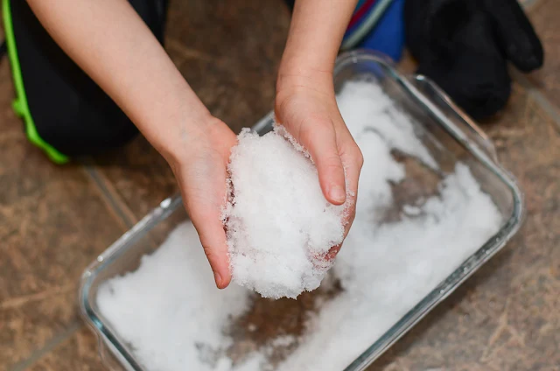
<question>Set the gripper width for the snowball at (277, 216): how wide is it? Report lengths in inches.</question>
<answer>roughly 3.2 inches</answer>
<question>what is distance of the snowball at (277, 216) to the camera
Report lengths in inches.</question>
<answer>roughly 23.7 inches</answer>
